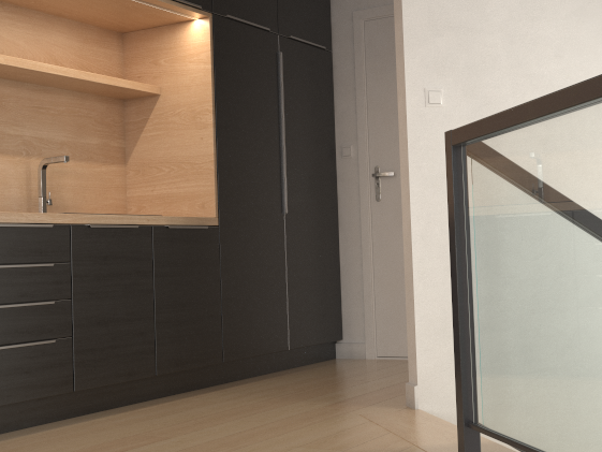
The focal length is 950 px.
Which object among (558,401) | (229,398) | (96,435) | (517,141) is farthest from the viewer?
(229,398)

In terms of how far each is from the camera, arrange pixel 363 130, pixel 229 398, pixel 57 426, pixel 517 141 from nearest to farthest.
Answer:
pixel 517 141 < pixel 57 426 < pixel 229 398 < pixel 363 130

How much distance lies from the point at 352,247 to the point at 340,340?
58 centimetres

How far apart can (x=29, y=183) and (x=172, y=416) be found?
1.40 m

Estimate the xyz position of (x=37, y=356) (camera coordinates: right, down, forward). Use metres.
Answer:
(-1.04, 0.52, 3.86)

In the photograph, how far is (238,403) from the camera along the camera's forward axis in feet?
13.9

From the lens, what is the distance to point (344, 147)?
5.86m

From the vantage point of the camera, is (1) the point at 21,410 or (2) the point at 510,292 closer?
(2) the point at 510,292

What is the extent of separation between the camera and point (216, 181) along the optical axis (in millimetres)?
4874

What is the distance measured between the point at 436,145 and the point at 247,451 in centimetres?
148

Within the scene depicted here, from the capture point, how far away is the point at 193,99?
4.94 m

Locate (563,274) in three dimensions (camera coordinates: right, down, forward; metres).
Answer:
(0.63, 0.12, 2.24)

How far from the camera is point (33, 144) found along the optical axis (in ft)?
15.3

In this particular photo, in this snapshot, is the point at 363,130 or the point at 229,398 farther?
the point at 363,130

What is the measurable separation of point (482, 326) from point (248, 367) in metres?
2.55

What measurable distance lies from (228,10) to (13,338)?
7.00ft

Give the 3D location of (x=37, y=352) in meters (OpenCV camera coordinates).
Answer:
(-1.04, 0.50, 3.86)

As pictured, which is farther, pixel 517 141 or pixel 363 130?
pixel 363 130

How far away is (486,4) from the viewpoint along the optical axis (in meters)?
3.96

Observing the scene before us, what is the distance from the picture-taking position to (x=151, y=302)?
14.5 feet

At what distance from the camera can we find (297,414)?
12.6 ft

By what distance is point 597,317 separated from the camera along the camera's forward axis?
209 centimetres

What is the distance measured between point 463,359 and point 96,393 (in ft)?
6.35
